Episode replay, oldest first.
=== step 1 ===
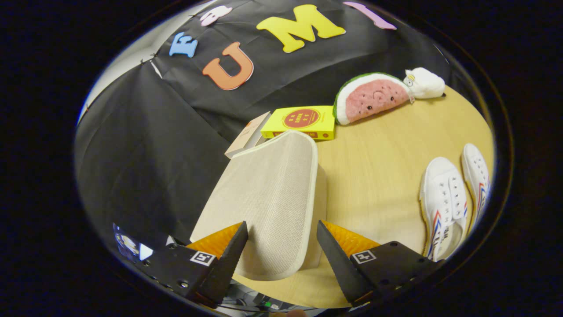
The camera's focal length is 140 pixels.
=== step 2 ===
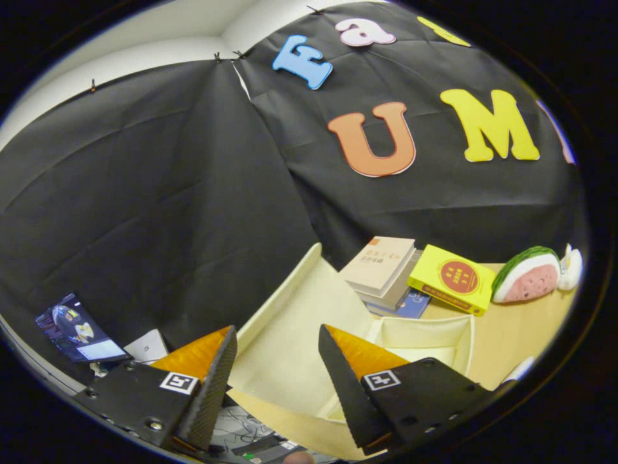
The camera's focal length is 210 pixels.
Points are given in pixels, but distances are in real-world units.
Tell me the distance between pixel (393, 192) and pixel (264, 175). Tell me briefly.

My estimate is 558 mm.

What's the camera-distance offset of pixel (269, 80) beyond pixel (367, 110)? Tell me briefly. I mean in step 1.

286 mm behind.

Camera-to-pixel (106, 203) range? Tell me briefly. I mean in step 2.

Somewhere near 476 mm.

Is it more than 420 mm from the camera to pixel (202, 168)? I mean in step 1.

Yes

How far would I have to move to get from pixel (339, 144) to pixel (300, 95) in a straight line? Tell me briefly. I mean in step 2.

Approximately 353 mm.

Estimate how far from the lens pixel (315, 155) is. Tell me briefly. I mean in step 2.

Roughly 907 mm.

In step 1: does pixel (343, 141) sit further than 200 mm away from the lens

Yes

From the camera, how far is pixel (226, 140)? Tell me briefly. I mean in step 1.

1032 mm from the camera.

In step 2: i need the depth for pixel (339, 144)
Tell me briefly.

Pixel (339, 144) sits about 826 mm away.

